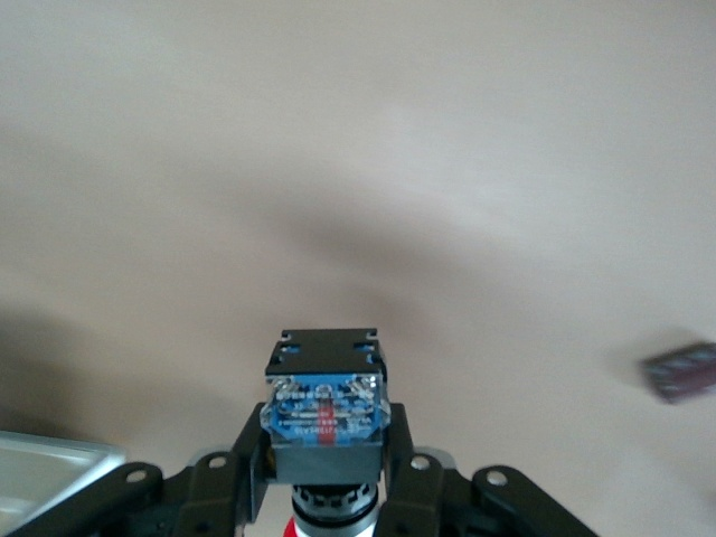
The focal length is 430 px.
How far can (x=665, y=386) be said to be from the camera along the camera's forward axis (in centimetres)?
30.2

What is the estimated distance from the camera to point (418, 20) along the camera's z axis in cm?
30.6

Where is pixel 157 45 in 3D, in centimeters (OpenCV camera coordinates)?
(-15.8, -17.5, 33.3)

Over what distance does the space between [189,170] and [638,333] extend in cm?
36.6

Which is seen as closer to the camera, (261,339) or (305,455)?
(305,455)

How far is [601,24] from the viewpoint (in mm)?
291

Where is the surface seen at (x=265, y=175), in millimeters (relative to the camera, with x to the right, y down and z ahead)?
(-74, -74, 337)

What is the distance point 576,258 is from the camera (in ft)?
1.037

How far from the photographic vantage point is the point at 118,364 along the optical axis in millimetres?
381

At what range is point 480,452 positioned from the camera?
34.9 centimetres

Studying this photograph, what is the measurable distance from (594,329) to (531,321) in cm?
4.6

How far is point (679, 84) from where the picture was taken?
11.43 inches

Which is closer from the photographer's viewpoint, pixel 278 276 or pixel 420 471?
pixel 420 471

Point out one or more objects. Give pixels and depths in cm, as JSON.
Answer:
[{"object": "red button", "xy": [324, 420], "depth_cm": 12.7}]

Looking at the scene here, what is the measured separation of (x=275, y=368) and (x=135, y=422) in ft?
1.082

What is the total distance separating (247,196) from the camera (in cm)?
34.2

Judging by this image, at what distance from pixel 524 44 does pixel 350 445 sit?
29.5 centimetres

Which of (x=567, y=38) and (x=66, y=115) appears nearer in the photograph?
(x=567, y=38)
